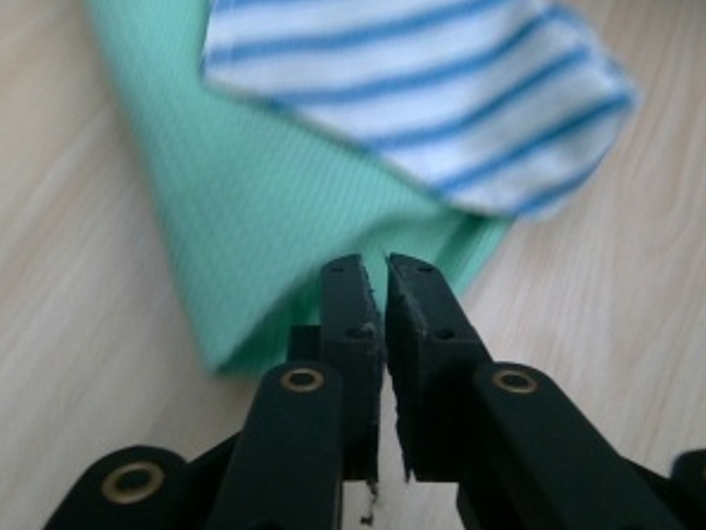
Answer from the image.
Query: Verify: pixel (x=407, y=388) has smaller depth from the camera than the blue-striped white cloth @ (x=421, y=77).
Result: yes
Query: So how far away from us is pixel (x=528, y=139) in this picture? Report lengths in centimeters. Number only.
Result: 15.1
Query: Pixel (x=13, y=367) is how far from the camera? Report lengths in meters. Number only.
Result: 0.115
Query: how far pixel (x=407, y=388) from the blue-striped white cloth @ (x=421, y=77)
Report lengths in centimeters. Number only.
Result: 10.4
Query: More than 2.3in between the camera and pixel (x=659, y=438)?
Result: yes
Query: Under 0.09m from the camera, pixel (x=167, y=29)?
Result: no
